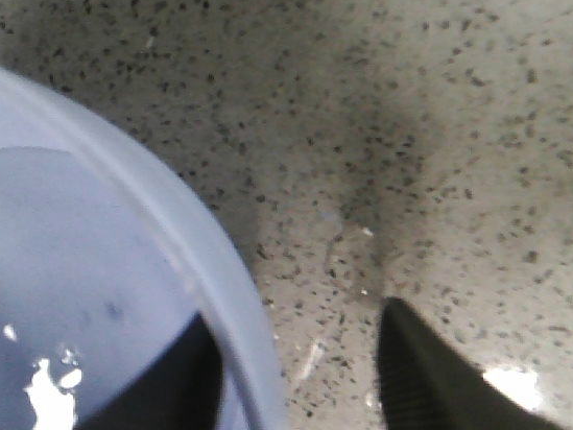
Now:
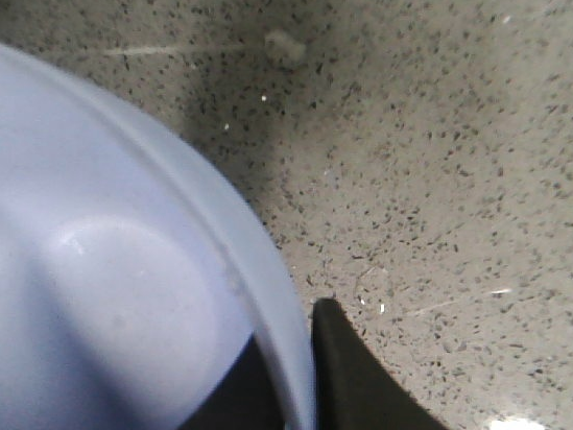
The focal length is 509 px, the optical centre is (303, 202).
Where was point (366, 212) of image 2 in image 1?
[338, 149]
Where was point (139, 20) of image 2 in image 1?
out of view
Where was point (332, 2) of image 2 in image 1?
out of view
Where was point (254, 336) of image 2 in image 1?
on the gripper
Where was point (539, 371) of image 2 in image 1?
out of view
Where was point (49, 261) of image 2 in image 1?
out of view
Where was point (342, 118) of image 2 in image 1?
[297, 10]
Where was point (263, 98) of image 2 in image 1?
out of view
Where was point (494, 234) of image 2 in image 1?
[523, 170]
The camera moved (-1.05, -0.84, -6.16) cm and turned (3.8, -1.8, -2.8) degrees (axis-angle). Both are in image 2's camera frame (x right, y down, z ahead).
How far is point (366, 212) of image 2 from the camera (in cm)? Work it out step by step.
Same point in image 1: (338, 149)
Lens distortion: small
With the camera's turn undone = (338, 149) rotated by (-3.8, 1.8, 2.8) degrees = (356, 185)
Parallax in y = 185 - 212 = -27 px
Pixels from centre = 185 - 202 = -17 px
Depth = (focal length × move down - pixels from centre × move ahead) / parallax = (509 × (-0.84) - (-17) × (-6.16)) / (-27) = (-427.56 - 104.72) / (-27) = -532.28 / (-27) = 19.7 cm
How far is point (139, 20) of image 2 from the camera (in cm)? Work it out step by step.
Same point in image 1: out of view, so can't triangulate
Depth ≈ 21.2 cm
